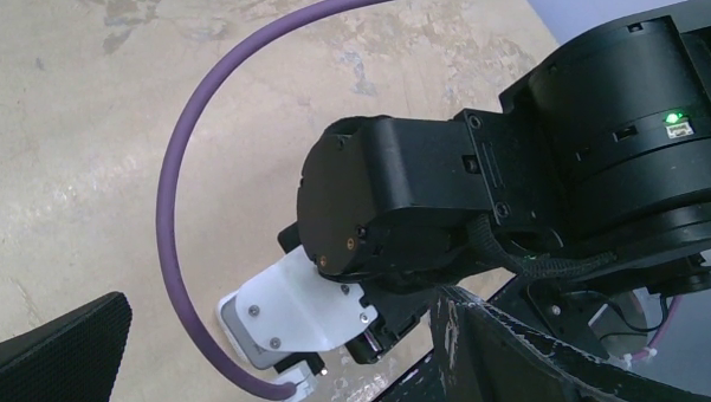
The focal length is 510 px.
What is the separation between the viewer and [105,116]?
393 millimetres

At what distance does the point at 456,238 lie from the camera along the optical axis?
20.5cm

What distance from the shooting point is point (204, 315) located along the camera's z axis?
0.372m

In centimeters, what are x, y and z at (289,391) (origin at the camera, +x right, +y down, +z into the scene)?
(-3.1, 8.9, 23.4)

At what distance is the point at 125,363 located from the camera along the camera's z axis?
335 mm

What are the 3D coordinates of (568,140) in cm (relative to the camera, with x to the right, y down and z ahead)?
(7.8, -2.2, 19.5)

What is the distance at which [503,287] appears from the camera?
522mm

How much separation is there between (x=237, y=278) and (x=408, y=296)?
0.154 meters

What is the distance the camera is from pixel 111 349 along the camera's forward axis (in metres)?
0.127

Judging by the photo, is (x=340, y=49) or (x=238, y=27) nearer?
(x=238, y=27)

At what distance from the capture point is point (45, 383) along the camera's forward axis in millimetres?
94

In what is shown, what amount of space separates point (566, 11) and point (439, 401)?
1.953ft

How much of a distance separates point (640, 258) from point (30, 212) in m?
0.366

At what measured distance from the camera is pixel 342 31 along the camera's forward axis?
1.809 feet

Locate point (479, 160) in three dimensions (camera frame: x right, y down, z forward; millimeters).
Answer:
(46, -15, 196)

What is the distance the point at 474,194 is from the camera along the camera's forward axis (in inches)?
7.46

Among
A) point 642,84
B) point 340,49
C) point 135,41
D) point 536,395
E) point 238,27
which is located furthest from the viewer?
point 340,49

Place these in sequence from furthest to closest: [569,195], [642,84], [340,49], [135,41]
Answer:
[340,49], [135,41], [569,195], [642,84]

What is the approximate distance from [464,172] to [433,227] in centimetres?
2.3

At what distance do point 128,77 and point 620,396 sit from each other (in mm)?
432

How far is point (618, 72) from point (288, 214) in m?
0.300

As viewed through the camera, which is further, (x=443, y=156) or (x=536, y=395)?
(x=443, y=156)

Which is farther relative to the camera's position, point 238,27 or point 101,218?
point 238,27
